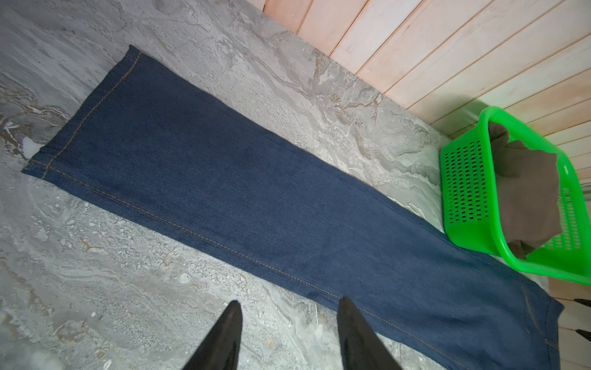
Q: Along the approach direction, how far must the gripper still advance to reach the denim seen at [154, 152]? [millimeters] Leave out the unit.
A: 168
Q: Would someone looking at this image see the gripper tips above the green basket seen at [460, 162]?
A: no
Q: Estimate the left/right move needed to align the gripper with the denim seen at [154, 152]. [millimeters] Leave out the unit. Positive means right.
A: -148
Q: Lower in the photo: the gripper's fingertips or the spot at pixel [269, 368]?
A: the spot at pixel [269, 368]
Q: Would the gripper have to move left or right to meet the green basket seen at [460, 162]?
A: right
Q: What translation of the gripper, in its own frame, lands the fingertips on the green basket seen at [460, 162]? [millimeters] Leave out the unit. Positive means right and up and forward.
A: 324, -41, 302
